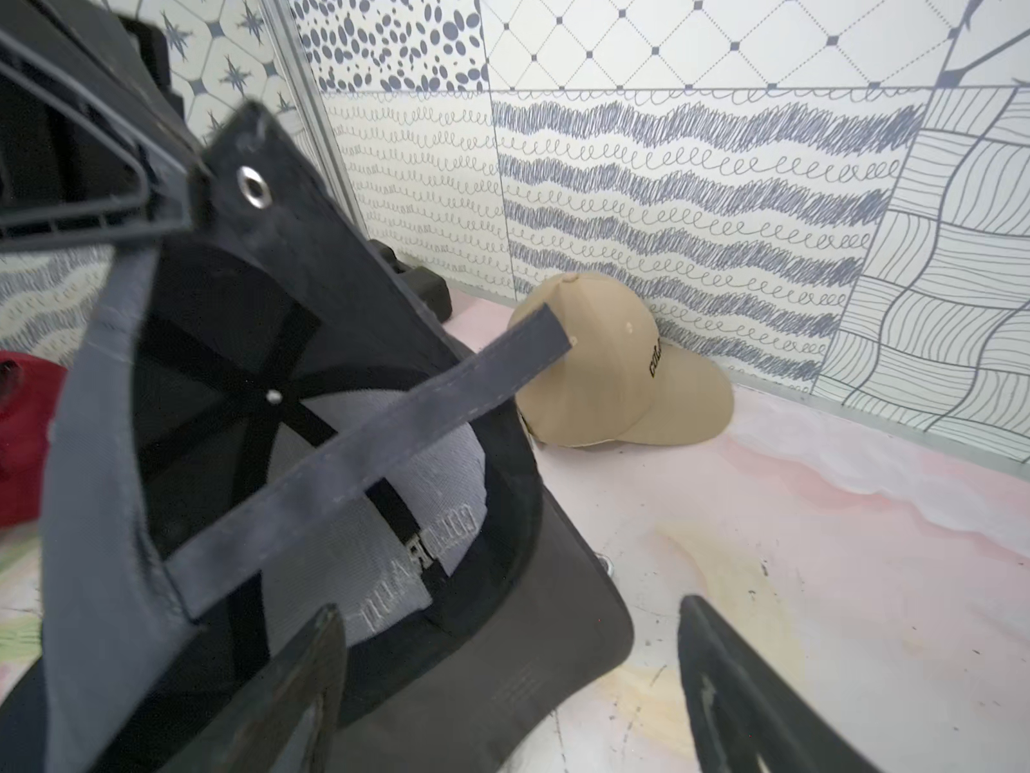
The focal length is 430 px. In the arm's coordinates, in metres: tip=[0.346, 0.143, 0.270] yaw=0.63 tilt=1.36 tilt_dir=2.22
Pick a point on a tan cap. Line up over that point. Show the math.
Tan cap: at (615, 376)
Where the gripper would land: below the image
Offset right in the image ~ 0.086 m
Offset up in the image ~ 0.278 m
Image right, in the arm's axes = (cos(yaw), sin(yaw)) = (cos(0.63), sin(0.63)) = (0.808, 0.589)
Image up, in the arm's axes = (-sin(yaw), cos(yaw)) = (-0.589, 0.808)
Move = offset right * image right + offset up * image up = 0.086 * (0.808, 0.589) + 0.278 * (-0.589, 0.808) = (-0.094, 0.275) m
Goal = tip + move = (0.346, 0.143) + (-0.094, 0.275) = (0.252, 0.418) m
Length of the move = sqrt((-0.094)**2 + 0.275**2) = 0.291 m
Lined up before the move (within 0.02 m)? 0.291 >= 0.02, so no
